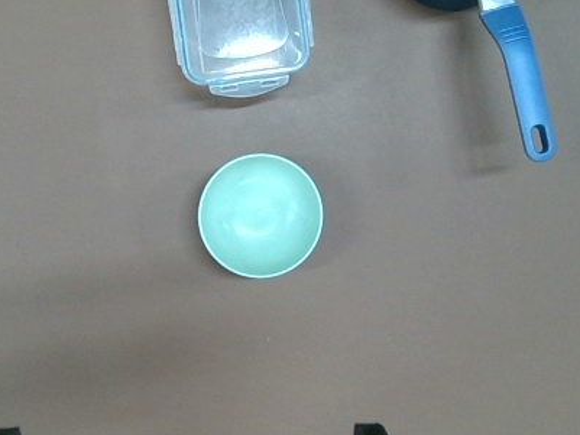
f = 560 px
1. will need to grip the blue bowl @ (259, 211), how wide is it
14.0 centimetres
